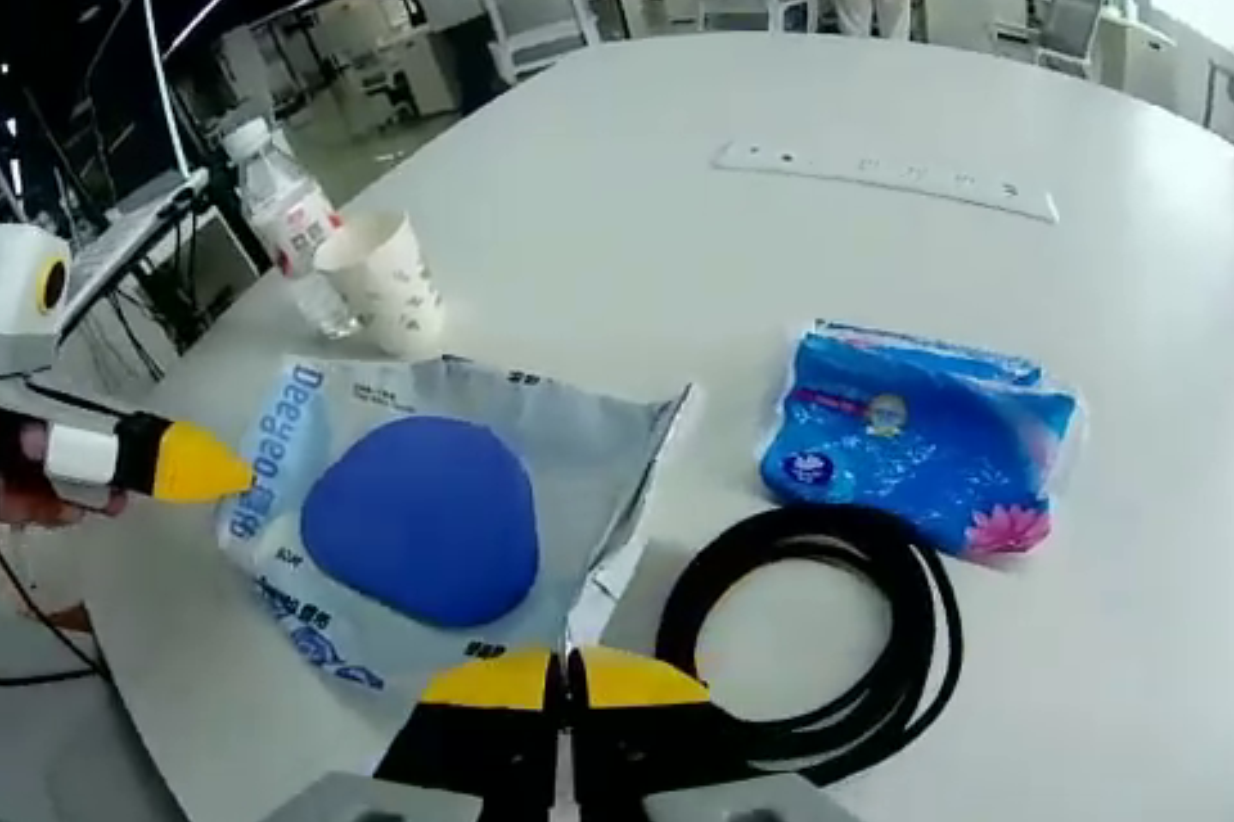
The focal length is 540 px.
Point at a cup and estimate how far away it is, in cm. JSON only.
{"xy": [374, 265], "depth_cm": 29.4}
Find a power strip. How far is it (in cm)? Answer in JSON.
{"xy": [744, 157], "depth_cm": 41.2}
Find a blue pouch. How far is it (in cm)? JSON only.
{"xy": [944, 435], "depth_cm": 18.4}
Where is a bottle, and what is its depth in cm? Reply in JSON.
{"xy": [294, 217], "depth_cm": 32.0}
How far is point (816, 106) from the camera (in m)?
0.463
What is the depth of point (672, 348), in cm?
28.3
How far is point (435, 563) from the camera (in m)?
0.178
